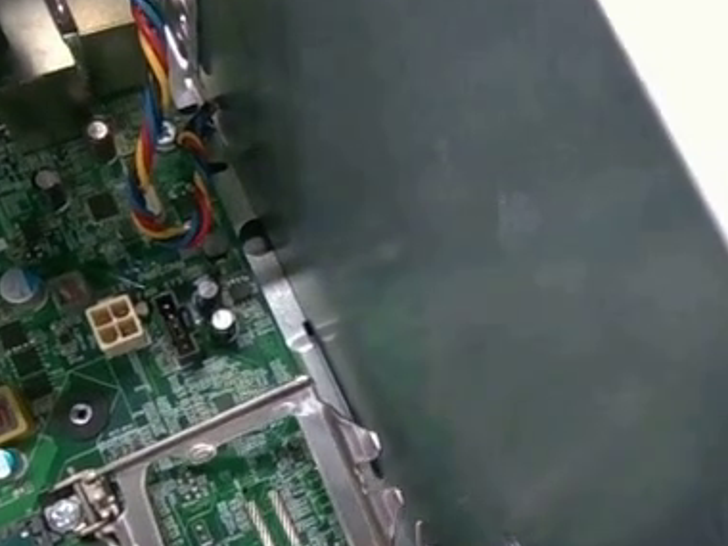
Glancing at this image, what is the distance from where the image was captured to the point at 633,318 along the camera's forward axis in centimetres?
6.5

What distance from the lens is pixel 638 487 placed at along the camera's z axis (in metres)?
0.074

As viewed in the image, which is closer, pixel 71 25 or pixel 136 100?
pixel 71 25

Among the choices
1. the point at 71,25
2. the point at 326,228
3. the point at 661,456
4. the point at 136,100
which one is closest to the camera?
the point at 661,456

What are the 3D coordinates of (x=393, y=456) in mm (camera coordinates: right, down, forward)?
(7, 42, 168)

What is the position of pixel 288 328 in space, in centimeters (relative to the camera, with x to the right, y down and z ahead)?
(-1.9, 1.5, 19.5)

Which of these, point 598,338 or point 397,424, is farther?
point 397,424

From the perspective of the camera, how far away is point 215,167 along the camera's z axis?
0.668 ft

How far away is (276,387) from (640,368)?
12.7 cm

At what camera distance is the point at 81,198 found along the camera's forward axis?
0.617 ft

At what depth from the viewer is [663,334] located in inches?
2.42

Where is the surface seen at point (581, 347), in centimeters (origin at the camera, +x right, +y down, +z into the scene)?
(2.2, 0.8, 7.5)

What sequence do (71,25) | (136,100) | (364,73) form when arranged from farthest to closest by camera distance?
(136,100)
(71,25)
(364,73)

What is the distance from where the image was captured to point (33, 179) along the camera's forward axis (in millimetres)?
176

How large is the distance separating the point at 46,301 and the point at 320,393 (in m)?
0.068

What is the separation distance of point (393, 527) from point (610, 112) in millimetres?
137

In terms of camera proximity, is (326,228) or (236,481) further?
(236,481)

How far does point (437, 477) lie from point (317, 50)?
81 mm

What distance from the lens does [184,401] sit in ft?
0.589

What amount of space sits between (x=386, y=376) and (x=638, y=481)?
78 mm

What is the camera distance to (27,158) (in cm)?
18.8

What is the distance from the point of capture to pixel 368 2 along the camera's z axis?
0.298 ft

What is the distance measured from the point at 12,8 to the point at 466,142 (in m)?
0.124
